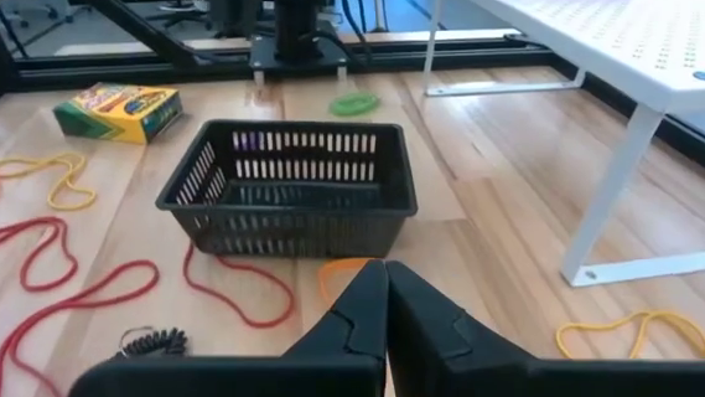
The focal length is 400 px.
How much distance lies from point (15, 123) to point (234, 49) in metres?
0.272

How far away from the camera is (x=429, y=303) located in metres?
0.077

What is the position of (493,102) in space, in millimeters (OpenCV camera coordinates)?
(172, -117, 490)

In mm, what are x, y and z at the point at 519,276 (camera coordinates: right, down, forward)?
(113, 52, 269)

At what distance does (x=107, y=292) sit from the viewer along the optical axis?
0.253 metres

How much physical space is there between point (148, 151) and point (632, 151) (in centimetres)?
38.7

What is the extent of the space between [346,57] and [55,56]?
388 mm

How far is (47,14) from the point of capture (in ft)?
11.435

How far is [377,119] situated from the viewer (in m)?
0.446

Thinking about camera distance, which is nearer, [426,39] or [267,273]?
[267,273]

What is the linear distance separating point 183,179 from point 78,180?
0.505 ft

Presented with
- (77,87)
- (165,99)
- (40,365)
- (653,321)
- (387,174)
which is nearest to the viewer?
(40,365)

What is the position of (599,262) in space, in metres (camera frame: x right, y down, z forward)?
(0.174, 0.045, 0.280)

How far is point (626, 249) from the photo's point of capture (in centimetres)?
29.0

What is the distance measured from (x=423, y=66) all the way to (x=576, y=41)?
346mm

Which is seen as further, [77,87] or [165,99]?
[77,87]

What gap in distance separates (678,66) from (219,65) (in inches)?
18.69

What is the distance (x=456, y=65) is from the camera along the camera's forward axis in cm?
57.2

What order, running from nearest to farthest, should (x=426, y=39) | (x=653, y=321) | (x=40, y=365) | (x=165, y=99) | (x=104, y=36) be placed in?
(x=40, y=365) < (x=653, y=321) < (x=165, y=99) < (x=426, y=39) < (x=104, y=36)

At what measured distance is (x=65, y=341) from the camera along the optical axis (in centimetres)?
22.4

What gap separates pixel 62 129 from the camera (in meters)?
0.407

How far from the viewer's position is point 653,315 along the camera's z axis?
24.4 cm

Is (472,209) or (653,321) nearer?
(653,321)
